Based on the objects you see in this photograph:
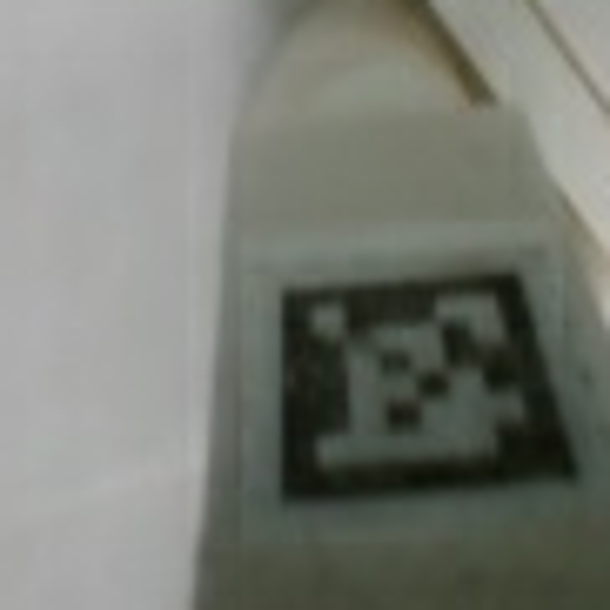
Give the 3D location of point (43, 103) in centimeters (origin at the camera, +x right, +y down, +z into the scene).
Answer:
(-3.3, -1.5, 13.7)

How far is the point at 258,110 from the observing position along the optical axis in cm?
13.0

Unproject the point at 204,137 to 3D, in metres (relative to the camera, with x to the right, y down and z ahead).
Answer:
(-0.013, -0.012, 0.138)

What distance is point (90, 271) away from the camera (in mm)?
141

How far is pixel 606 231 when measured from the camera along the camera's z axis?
4.51 inches

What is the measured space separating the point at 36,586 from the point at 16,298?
23 mm

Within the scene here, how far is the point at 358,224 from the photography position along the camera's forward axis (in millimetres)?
84

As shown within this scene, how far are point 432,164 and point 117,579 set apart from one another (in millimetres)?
75

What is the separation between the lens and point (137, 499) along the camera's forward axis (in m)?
0.147

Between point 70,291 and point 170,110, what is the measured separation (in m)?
0.019

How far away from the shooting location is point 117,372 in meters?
0.143

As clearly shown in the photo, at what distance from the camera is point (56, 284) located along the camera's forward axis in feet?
0.463

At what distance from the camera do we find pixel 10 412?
14.4 cm

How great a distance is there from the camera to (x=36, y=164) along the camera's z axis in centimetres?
13.8

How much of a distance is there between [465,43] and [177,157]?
44 mm

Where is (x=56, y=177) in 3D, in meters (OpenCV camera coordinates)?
(-0.032, -0.009, 0.139)
